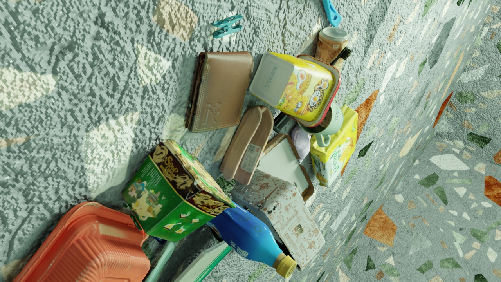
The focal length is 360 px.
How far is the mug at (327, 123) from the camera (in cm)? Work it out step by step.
Edges: (303, 130), (340, 108)
Actual span across the line of sight: about 9.7 cm
Apparent span = sqrt((340 - 303)^2 + (130 - 108)^2) = 43 px
Depth = focal length * actual span / apparent span = 360 * 9.7 / 43 = 81.2 cm
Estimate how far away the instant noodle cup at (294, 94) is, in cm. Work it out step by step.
Edges: (258, 65), (332, 101)
Actual span across the line of sight: about 14.4 cm
Apparent span = sqrt((332 - 258)^2 + (101 - 65)^2) = 82 px
Depth = focal length * actual span / apparent span = 360 * 14.4 / 82 = 63.2 cm
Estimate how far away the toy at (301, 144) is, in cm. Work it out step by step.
Edges: (296, 125), (307, 155)
Actual span across the line of sight: about 7.6 cm
Apparent span = sqrt((307 - 296)^2 + (155 - 125)^2) = 32 px
Depth = focal length * actual span / apparent span = 360 * 7.6 / 32 = 85.5 cm
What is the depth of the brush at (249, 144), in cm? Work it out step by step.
Edges: (262, 105), (230, 180)
Actual span across the line of sight: about 14.6 cm
Apparent span = sqrt((262 - 230)^2 + (180 - 105)^2) = 82 px
Depth = focal length * actual span / apparent span = 360 * 14.6 / 82 = 64.1 cm
